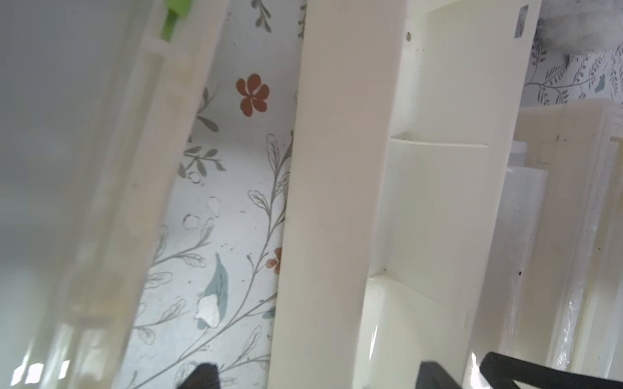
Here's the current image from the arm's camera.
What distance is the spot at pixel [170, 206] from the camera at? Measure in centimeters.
about 13.2cm

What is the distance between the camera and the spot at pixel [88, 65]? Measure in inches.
about 4.2in

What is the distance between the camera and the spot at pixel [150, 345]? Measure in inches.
about 5.3in

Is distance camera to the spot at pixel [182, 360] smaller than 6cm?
nope

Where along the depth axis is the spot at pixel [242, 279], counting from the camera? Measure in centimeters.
about 15.4cm

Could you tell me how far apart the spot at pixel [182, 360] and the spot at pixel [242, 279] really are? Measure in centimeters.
about 4.3cm

